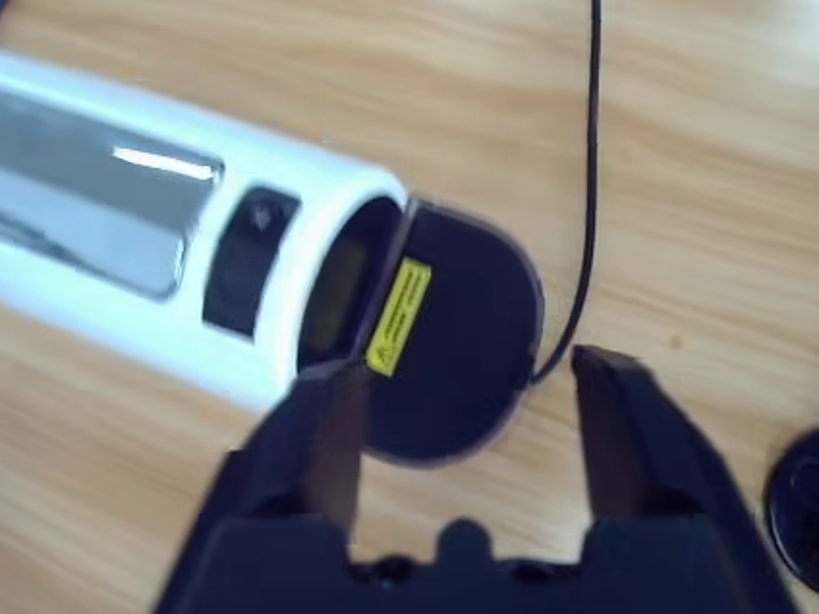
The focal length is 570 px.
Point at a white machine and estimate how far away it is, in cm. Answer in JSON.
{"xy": [225, 251], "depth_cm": 17.8}
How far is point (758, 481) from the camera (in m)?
0.363
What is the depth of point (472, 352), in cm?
22.3
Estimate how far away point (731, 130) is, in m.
0.383
